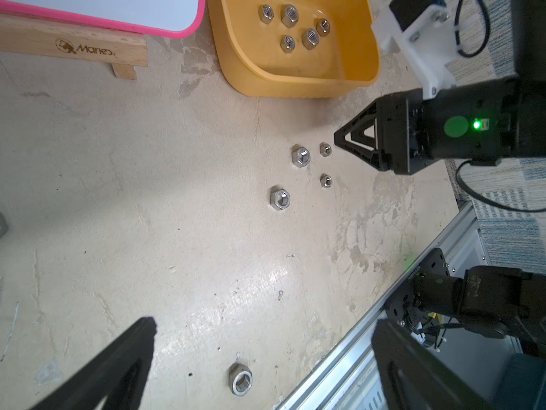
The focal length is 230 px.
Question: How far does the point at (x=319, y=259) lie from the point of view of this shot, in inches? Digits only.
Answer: 13.1

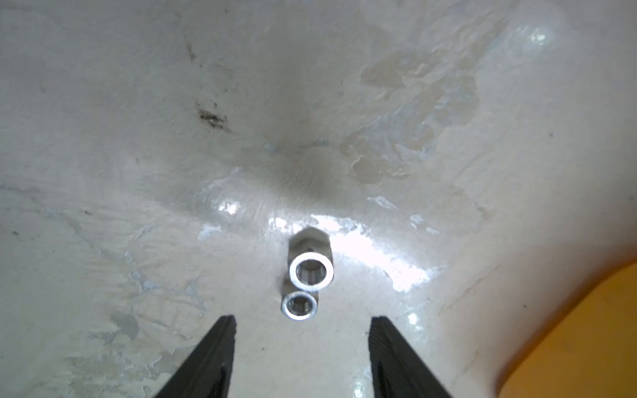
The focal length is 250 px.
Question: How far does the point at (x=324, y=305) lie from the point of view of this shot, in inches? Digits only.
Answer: 5.5

